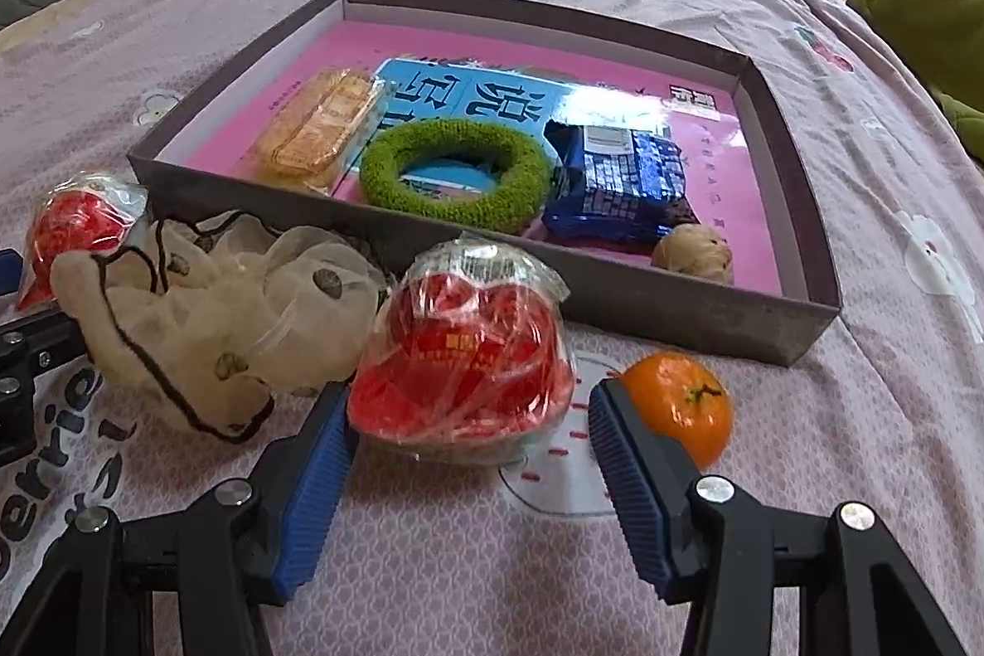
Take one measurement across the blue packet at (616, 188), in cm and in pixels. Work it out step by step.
Physical size ≈ 5.2 cm
Edge pixels: (555, 182), (686, 196)
Size in the image = √((686 − 555)² + (196 − 182)²) = 132 px
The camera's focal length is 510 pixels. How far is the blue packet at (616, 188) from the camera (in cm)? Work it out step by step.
Depth = focal length × physical size / size in the image = 510 × 5.2 / 132 = 20.1 cm
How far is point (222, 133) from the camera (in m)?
0.237
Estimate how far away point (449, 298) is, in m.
0.117
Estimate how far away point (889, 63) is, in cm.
37.6
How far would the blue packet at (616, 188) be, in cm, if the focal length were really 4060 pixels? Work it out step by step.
Depth = focal length × physical size / size in the image = 4060 × 5.2 / 132 = 159.9 cm
